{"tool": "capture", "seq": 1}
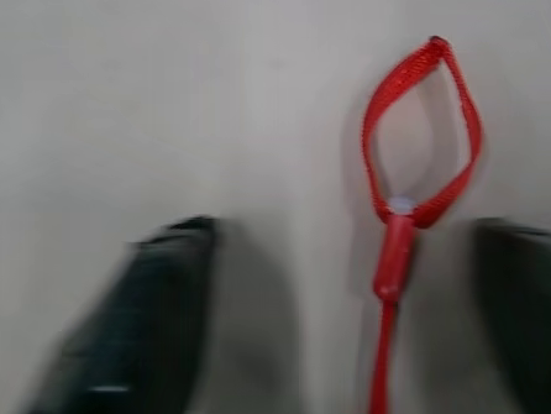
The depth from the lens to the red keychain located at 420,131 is 4 inches.
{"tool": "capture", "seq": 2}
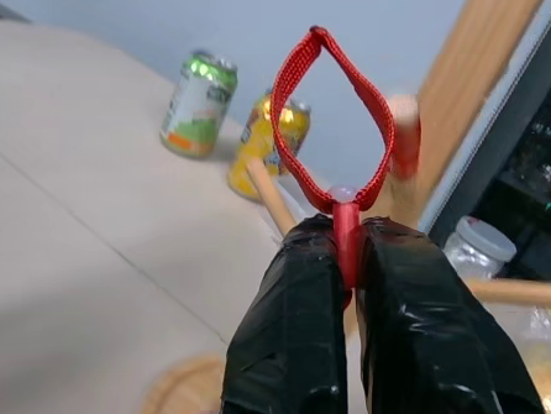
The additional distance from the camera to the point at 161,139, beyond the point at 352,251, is 19 inches.
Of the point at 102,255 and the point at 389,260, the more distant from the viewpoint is the point at 102,255.
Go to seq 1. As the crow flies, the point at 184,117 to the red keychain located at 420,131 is 2 inches.
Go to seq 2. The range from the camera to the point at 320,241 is 3 inches.
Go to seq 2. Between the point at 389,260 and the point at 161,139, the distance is 21 inches.
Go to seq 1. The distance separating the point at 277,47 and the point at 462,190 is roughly 2 inches.
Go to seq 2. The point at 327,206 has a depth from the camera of 4 inches.
